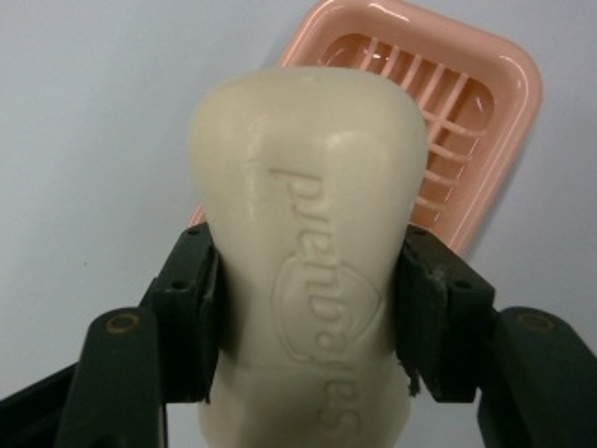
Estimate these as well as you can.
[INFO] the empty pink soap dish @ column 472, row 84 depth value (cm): 15.6
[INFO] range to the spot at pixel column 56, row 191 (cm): 19.1
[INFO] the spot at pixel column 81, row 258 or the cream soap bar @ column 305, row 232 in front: cream soap bar @ column 305, row 232
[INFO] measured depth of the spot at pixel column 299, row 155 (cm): 7.6
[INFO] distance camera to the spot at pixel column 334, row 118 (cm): 7.7
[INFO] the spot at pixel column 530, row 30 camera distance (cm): 17.0
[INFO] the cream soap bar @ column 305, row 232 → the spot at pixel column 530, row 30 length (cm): 15.2
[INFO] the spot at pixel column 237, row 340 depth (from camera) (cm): 8.5
